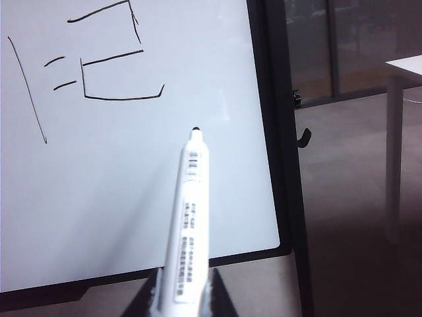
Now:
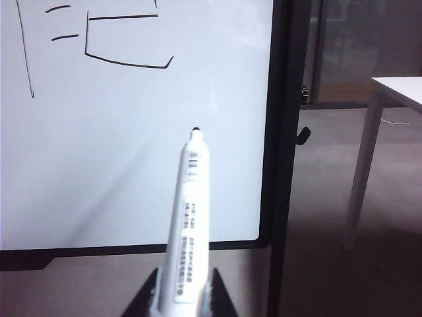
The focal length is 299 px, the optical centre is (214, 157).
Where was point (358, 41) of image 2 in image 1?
[371, 25]
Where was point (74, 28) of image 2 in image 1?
[71, 75]
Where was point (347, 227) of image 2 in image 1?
[388, 219]
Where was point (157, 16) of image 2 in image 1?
[142, 51]
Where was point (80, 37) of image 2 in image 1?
[78, 83]
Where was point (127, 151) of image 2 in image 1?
[138, 179]
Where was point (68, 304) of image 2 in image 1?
out of view
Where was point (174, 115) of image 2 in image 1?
[175, 139]
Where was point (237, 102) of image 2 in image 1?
[233, 116]
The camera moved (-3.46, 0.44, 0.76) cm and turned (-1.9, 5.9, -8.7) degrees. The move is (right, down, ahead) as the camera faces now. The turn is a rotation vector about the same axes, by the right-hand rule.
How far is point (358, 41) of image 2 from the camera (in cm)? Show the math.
In image 1: (371, 25)
Lens distortion: small
Corrected for the turn = (371, 25) rotated by (1.9, -5.9, 8.7) degrees = (353, 42)
Shift in x = 353 - 358 = -5 px, too small to triangulate
Depth ≈ 273.0 cm
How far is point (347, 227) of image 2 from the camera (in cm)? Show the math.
In image 1: (388, 219)
Lens distortion: small
Corrected for the turn = (388, 219) rotated by (1.9, -5.9, 8.7) degrees = (338, 228)
Shift in x = 338 - 347 = -9 px, too small to triangulate
Depth ≈ 126.9 cm
